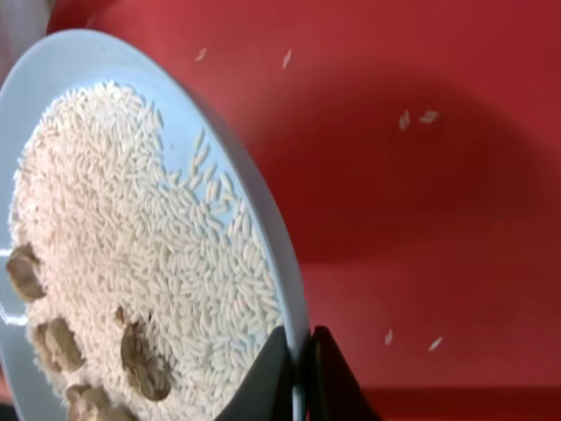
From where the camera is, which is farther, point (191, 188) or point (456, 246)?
point (456, 246)

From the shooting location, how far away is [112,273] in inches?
5.62

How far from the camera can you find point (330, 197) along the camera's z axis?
0.687 feet

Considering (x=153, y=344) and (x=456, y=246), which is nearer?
(x=153, y=344)

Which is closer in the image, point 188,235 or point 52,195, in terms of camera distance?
point 188,235

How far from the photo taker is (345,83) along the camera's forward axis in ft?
0.646

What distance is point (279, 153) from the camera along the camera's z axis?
219 millimetres

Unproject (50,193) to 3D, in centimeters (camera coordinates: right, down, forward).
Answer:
(-8.9, -0.7, 15.2)

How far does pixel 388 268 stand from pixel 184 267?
119 mm

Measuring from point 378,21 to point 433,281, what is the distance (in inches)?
5.31

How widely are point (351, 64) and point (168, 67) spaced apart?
118 millimetres

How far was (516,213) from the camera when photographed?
0.172 meters

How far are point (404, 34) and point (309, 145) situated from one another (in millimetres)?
73

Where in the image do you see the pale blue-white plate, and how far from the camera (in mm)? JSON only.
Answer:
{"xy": [182, 137], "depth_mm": 117}

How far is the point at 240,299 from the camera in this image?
11.2 cm

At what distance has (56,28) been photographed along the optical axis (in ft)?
0.890

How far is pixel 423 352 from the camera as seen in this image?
0.657ft

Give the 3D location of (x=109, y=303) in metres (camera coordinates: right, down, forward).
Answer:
(-0.064, 0.035, 0.146)
